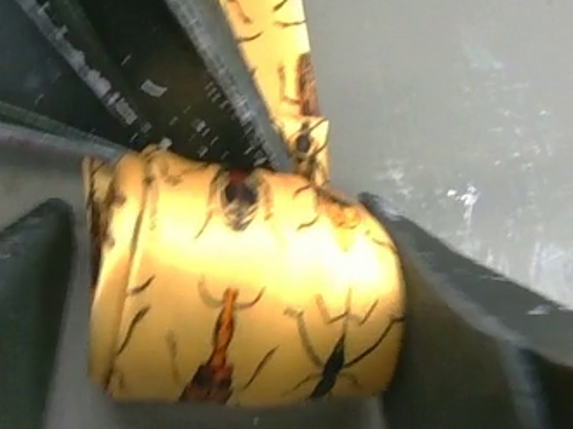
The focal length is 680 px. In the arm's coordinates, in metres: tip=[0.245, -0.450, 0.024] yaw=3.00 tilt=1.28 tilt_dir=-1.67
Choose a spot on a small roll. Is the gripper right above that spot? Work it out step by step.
Small roll: at (250, 287)
Going straight down, the gripper lands at: (211, 215)
Error right in the image ≈ 0.011 m
Error up in the image ≈ -0.021 m
Image right, in the arm's axes = (cos(yaw), sin(yaw)) = (cos(3.00), sin(3.00)) = (-0.990, 0.141)
Image up, in the arm's axes = (-sin(yaw), cos(yaw)) = (-0.141, -0.990)
Move = error right * image right + error up * image up = 0.011 * (-0.990, 0.141) + (-0.021) * (-0.141, -0.990) = (-0.008, 0.022) m
Goal = tip + move = (0.245, -0.450) + (-0.008, 0.022) = (0.237, -0.428) m
Length of the move = sqrt((-0.008)^2 + 0.022^2) = 0.023 m
Lined up (within 0.02 m)? 0.023 >= 0.02, so no
